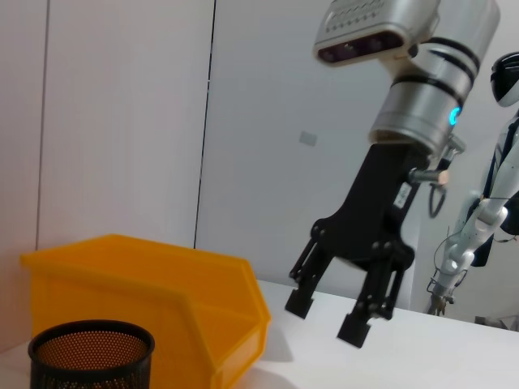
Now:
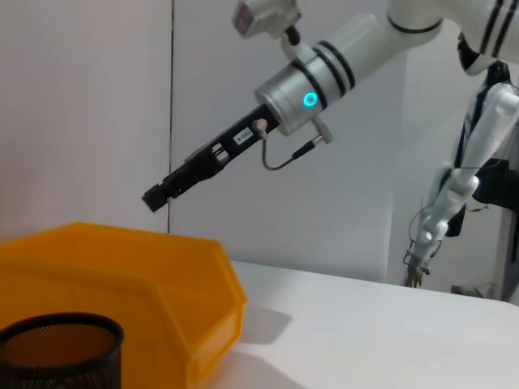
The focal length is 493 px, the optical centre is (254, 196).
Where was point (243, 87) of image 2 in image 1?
[275, 110]
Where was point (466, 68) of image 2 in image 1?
[499, 99]
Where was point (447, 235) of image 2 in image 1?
[473, 265]
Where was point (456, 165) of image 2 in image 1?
[484, 195]
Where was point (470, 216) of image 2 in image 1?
[497, 247]
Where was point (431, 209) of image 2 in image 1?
[457, 238]
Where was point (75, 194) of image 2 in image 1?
[111, 205]
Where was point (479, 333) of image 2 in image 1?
[502, 366]
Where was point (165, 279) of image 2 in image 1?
[193, 293]
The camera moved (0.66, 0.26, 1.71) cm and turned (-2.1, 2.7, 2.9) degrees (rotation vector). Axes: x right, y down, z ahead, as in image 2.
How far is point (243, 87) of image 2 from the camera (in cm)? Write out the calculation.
Match in image 1: (275, 110)
Lens distortion: small
With the camera's turn undone = (275, 110) rotated by (2.1, -2.7, -2.9) degrees = (247, 91)
Disparity in x = 247 − 243 = 4 px, too small to triangulate
Depth ≈ 85.4 cm
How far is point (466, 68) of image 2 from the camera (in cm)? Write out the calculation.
Match in image 1: (499, 99)
Lens distortion: small
With the camera's turn undone = (499, 99) rotated by (2.1, -2.7, -2.9) degrees = (467, 71)
Disparity in y = 71 − 68 = 3 px, too small to triangulate
Depth ≈ 191.1 cm
